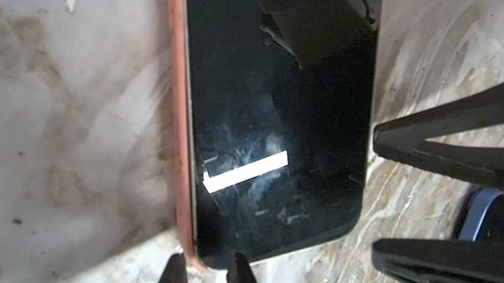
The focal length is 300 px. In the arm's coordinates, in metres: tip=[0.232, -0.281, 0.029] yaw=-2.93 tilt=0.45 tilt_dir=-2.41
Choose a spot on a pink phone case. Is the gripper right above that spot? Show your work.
Pink phone case: pixel (177, 55)
Where the gripper would land: (195, 252)
Error right in the image: about -0.004 m
Error up in the image: about 0.063 m
Image right, in the arm's axes = (cos(yaw), sin(yaw)) = (cos(-2.93), sin(-2.93)) = (-0.978, -0.210)
Image up, in the arm's axes = (-sin(yaw), cos(yaw)) = (0.210, -0.978)
Move = error right * image right + error up * image up = -0.004 * (-0.978, -0.210) + 0.063 * (0.210, -0.978) = (0.017, -0.061) m
New position = tip + move = (0.232, -0.281) + (0.017, -0.061) = (0.249, -0.342) m
Length of the move = sqrt(0.017^2 + (-0.061)^2) = 0.063 m
Lined up (within 0.02 m)? 0.063 >= 0.02, so no
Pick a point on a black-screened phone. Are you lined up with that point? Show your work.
Black-screened phone: pixel (274, 55)
Where the gripper would land: (195, 252)
Error right in the image: about 0.028 m
Error up in the image: about 0.063 m
Image right, in the arm's axes = (cos(yaw), sin(yaw)) = (cos(-2.93), sin(-2.93)) = (-0.978, -0.210)
Image up, in the arm's axes = (-sin(yaw), cos(yaw)) = (0.210, -0.978)
Move = error right * image right + error up * image up = 0.028 * (-0.978, -0.210) + 0.063 * (0.210, -0.978) = (-0.014, -0.067) m
New position = tip + move = (0.232, -0.281) + (-0.014, -0.067) = (0.218, -0.348) m
Length of the move = sqrt((-0.014)^2 + (-0.067)^2) = 0.068 m
Lined up (within 0.02 m)? 0.068 >= 0.02, so no
